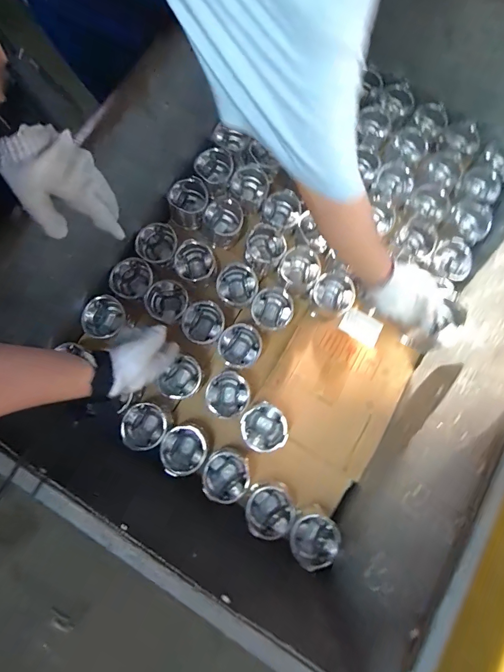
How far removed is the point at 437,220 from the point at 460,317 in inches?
13.40

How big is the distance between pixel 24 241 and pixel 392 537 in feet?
2.292

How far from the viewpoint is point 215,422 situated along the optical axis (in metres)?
0.855

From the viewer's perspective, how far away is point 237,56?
373 mm

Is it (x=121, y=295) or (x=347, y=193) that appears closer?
(x=347, y=193)

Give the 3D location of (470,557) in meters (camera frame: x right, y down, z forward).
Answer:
(0.250, 0.250, 0.469)

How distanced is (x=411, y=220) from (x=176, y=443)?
72.4cm

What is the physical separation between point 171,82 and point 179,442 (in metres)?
0.705

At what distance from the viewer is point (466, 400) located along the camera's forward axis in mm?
620

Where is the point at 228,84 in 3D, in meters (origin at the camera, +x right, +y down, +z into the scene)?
(-0.027, -0.291, 0.404)

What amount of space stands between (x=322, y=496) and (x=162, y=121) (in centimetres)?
81.5

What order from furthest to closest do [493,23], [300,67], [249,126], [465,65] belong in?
[465,65] > [493,23] > [249,126] > [300,67]

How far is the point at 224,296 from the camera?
2.626ft

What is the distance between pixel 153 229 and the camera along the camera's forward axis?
0.816 meters

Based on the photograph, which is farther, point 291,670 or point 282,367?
point 282,367

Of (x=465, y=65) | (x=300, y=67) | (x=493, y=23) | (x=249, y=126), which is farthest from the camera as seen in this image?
(x=465, y=65)

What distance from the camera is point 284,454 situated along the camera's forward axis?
0.834 metres

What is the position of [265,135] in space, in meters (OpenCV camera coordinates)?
(0.016, -0.241, 0.427)

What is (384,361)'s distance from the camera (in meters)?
0.877

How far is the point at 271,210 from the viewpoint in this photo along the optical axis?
863 millimetres

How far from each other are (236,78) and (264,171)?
47.1cm

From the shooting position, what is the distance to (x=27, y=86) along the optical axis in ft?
1.065

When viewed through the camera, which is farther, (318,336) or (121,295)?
(318,336)
